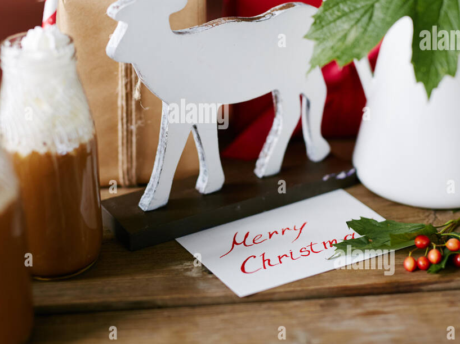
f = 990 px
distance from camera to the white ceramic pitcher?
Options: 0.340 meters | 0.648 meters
0.648 meters
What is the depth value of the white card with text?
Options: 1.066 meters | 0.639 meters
0.639 meters
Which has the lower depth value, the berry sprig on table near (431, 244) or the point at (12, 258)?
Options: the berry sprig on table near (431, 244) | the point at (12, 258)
the point at (12, 258)
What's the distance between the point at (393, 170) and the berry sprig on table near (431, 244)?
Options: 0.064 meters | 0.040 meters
0.064 meters
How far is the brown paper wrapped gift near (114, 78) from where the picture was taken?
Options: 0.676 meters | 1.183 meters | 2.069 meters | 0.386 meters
0.676 meters
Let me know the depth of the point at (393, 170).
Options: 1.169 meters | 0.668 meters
0.668 meters
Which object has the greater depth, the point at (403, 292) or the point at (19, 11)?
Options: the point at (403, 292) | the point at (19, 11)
the point at (19, 11)
